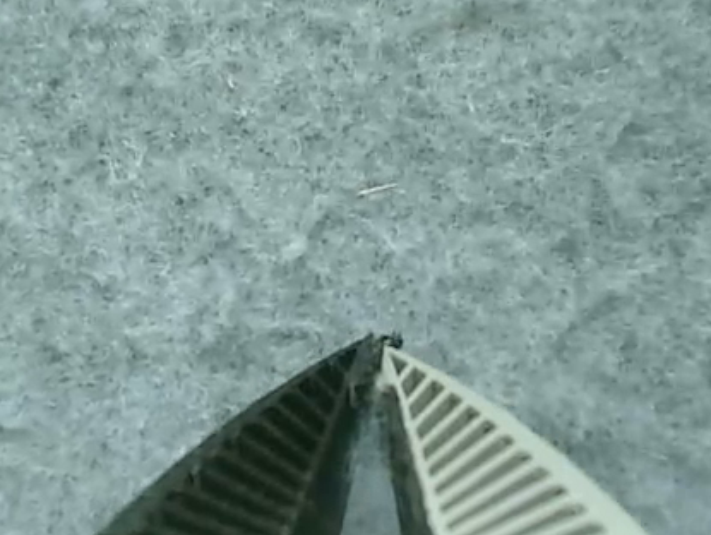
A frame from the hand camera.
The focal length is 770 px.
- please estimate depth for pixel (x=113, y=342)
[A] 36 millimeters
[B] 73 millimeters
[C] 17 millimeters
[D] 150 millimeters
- [D]
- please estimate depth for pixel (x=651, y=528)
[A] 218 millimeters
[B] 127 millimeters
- [B]
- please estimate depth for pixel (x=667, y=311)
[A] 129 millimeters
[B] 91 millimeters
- [A]
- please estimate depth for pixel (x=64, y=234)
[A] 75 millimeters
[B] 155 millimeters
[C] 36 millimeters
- [B]
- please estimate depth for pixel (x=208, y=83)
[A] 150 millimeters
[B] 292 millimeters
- [A]
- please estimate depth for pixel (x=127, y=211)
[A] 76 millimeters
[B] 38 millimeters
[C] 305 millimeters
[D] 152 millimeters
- [D]
